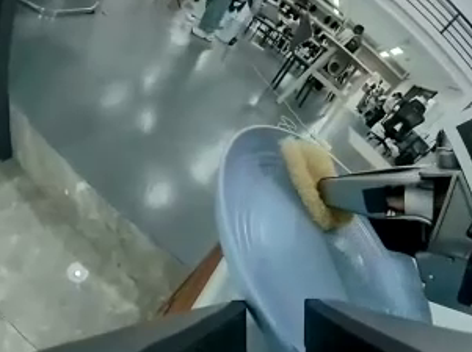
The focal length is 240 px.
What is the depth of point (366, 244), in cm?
21.9
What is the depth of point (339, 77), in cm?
202.4
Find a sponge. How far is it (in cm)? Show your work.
Pixel: (308, 177)
Edge pixels: (301, 138), (333, 228)
Size in the image = √((333 - 301)² + (228 - 138)²) = 96 px
Real size ≈ 8.9 cm
Depth = focal length × real size / size in the image = 240 × 8.9 / 96 = 22.2 cm
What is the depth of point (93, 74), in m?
0.85
